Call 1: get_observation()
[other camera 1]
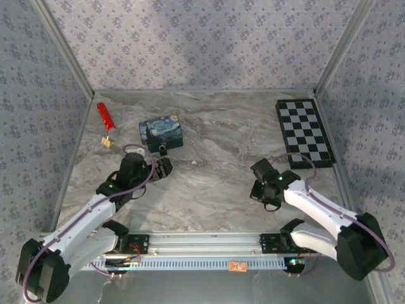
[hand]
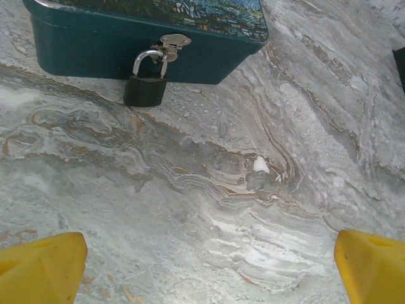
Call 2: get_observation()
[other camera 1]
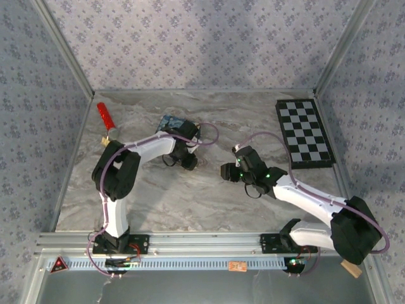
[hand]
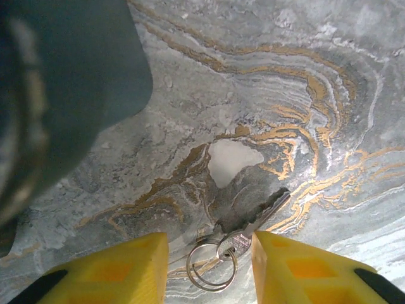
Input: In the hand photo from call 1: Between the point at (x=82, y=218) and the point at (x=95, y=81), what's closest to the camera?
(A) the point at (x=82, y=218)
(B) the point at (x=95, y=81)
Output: A
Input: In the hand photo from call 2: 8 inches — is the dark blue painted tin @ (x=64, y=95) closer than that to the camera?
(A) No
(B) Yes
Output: B
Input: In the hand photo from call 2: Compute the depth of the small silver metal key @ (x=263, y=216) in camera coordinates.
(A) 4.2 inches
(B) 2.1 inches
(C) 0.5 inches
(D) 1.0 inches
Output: A
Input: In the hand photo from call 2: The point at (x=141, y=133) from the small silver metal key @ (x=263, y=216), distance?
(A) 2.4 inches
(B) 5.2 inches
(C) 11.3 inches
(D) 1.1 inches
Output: A
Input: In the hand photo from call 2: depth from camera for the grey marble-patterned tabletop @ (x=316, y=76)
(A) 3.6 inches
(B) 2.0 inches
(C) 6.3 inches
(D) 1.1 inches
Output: A
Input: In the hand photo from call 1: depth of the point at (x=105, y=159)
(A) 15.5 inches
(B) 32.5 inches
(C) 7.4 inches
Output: C
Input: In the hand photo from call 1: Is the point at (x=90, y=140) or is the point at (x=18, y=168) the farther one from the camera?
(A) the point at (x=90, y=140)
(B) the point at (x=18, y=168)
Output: A
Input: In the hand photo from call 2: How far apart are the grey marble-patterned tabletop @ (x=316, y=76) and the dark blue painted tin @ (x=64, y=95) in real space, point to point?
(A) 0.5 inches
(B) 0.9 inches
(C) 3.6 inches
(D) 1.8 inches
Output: C
